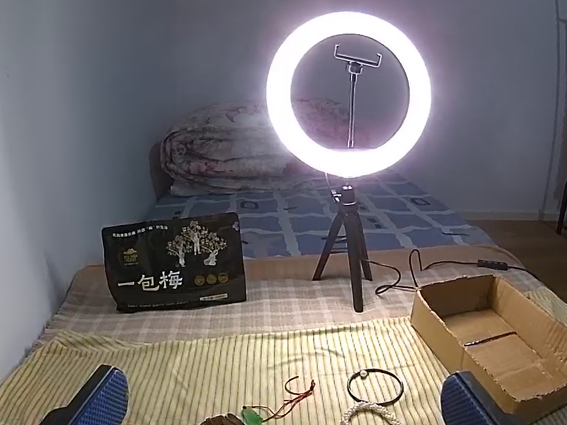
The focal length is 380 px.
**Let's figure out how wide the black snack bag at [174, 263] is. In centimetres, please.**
approximately 15.2 cm

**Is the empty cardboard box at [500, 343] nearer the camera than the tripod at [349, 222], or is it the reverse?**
the empty cardboard box

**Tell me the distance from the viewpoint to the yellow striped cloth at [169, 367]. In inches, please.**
approximately 19.0 in

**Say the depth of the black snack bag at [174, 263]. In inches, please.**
approximately 24.0 in

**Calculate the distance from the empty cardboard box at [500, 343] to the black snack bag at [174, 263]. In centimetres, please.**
approximately 53.4 cm

